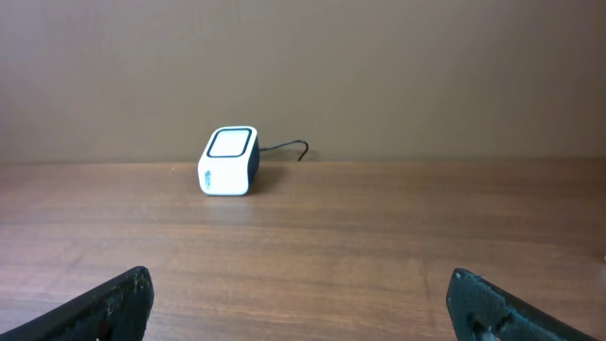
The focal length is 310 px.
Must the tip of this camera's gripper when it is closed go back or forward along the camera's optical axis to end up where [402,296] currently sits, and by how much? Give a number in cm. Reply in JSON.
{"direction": "forward", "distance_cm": 22.0}

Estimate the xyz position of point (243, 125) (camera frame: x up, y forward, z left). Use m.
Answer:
(0.092, 0.645, 0.118)

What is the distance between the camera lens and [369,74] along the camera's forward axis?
1.845 ft

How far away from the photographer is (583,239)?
1.209 feet

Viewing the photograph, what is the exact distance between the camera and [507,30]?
0.499 m

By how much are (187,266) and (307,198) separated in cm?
20.9

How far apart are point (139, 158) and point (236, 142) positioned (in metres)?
0.311

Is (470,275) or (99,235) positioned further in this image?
(99,235)

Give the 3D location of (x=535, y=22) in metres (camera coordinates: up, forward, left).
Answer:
(0.237, 0.489, -0.378)

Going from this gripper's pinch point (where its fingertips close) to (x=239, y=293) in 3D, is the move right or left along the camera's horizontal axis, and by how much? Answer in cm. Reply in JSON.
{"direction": "left", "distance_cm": 6.7}

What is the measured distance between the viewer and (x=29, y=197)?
59.2 cm

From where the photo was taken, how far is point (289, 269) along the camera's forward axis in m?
0.361

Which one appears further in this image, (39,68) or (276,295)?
(39,68)

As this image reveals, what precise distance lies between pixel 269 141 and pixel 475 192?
1.290 ft

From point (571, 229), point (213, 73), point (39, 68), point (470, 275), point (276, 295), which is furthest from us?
point (39, 68)

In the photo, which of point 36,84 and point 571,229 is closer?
point 571,229

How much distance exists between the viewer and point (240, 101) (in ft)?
2.045

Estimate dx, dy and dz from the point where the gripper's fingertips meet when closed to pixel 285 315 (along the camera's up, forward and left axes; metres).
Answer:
(-0.110, 0.209, 0.014)

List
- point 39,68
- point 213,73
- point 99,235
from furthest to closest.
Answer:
point 39,68
point 213,73
point 99,235

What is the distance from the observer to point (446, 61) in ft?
1.749

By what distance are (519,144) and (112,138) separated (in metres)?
0.860

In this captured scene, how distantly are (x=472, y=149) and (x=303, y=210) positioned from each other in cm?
36.5

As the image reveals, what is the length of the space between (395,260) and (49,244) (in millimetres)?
484

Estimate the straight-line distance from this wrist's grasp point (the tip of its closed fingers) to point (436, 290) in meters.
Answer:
0.279

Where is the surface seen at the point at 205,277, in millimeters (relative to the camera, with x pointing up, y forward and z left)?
(-127, 360, 111)

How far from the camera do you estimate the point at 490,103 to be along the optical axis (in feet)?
1.813

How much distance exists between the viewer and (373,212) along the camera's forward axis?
1.486ft
